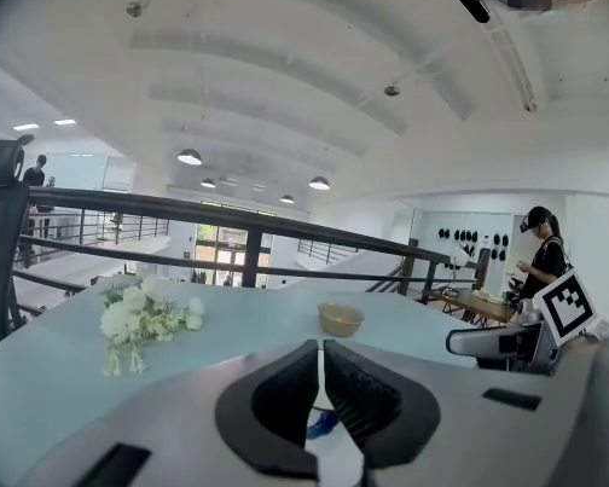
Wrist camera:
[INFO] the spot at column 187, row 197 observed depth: 580 cm.
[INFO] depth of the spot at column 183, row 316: 29 cm.
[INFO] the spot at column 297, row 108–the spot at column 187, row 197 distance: 478 cm.
